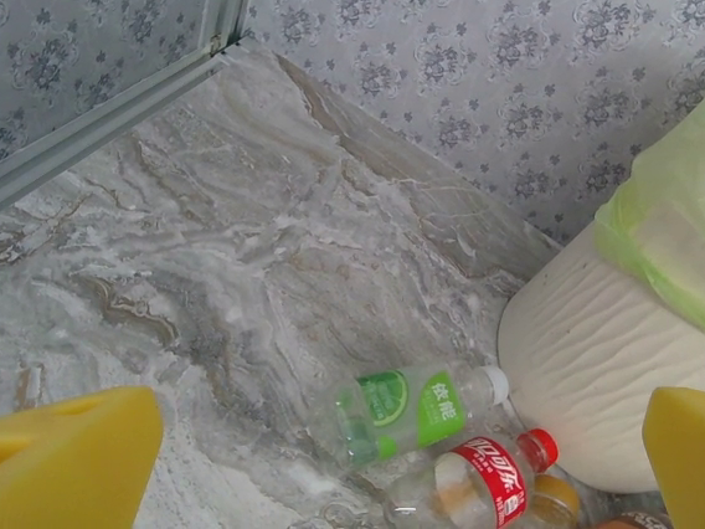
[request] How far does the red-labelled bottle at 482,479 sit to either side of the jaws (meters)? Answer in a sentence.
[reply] To be in line with the red-labelled bottle at 482,479, the fingertips should slide 0.057 meters right.
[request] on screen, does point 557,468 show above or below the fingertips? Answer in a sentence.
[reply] Point 557,468 appears below the fingertips in the photo.
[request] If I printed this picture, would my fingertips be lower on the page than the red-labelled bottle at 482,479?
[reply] No.
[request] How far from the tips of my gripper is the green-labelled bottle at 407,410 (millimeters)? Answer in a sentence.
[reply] The green-labelled bottle at 407,410 is located 261 millimeters from the end effector's fingertips.
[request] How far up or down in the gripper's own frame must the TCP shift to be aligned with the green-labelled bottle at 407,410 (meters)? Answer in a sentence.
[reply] In the gripper's frame, the vertical correction needed to align with the green-labelled bottle at 407,410 is 0.186 meters down.
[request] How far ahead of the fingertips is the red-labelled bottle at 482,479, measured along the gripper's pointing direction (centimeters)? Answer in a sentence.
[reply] The remaining forward travel before the fingers are even with the red-labelled bottle at 482,479 is 15.7 centimeters.
